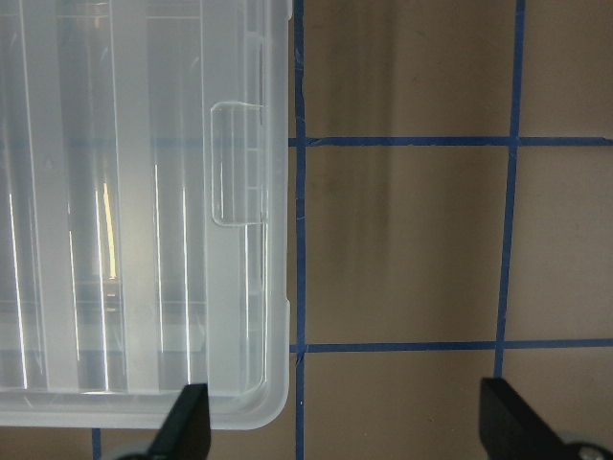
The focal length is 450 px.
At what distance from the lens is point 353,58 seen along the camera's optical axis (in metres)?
0.48

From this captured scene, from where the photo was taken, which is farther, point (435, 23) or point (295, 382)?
point (295, 382)

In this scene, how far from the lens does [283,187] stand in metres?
0.35

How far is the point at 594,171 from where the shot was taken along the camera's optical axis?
0.50m

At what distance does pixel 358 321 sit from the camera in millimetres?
522

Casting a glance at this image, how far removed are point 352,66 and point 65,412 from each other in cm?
43.2

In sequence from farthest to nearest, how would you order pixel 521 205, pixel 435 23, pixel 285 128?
pixel 521 205 > pixel 435 23 > pixel 285 128

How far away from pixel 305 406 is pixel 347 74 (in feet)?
1.27

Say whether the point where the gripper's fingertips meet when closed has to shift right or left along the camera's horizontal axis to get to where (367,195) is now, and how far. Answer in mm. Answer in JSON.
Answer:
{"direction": "right", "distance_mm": 54}

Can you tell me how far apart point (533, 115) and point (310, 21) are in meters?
0.26

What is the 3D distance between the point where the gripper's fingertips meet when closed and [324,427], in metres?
0.42

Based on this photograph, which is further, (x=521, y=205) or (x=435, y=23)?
(x=521, y=205)

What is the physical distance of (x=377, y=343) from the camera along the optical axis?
1.732 ft

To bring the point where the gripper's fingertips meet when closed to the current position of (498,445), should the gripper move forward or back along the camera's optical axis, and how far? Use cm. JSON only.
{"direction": "back", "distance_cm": 2.9}

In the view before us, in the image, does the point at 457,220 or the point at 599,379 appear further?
the point at 599,379

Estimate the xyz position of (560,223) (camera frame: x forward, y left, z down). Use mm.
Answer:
(511, -290, -7)

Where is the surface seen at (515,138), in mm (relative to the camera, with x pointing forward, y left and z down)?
(495, -231, -102)

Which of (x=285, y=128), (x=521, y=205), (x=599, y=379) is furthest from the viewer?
(x=599, y=379)

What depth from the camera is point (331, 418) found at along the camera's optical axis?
1.773 ft

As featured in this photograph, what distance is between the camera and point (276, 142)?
0.35m

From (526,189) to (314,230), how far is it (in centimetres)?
24.4

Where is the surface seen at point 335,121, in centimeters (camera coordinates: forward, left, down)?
(48.6, -3.0, -11.9)

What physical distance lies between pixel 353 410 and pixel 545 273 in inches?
10.98

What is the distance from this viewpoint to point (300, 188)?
496mm

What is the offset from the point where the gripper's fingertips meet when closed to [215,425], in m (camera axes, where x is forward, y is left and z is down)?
(0.219, 0.091, 0.109)

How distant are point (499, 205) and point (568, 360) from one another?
8.37 inches

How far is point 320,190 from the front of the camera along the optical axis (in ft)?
1.63
